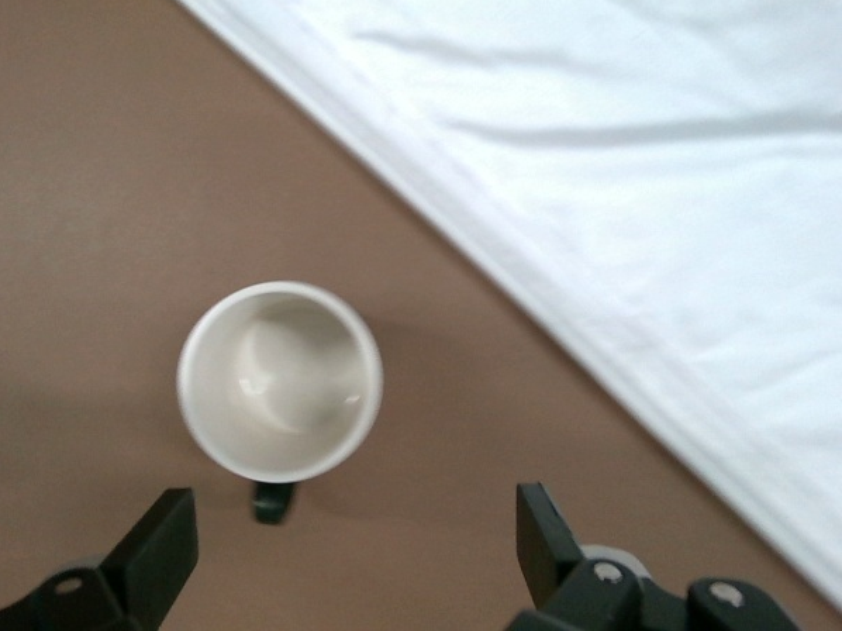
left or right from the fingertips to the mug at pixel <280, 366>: left
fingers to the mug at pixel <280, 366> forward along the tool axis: 0.147 m
